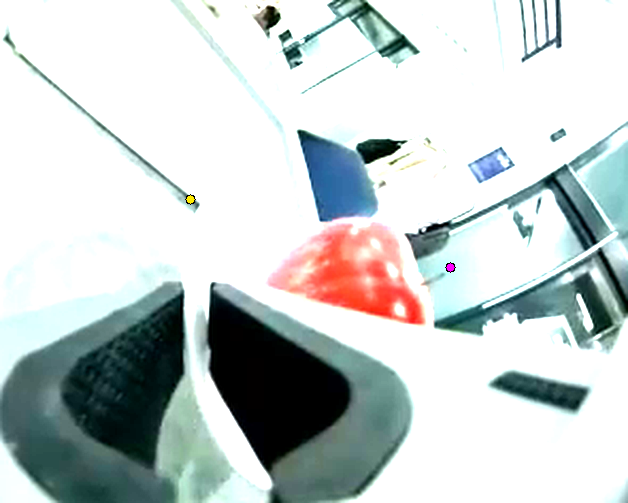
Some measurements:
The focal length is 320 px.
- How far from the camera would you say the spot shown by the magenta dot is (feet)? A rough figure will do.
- approx. 12 feet
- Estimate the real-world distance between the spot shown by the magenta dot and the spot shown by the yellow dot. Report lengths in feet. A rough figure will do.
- approx. 12 feet
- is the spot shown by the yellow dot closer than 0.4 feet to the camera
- no
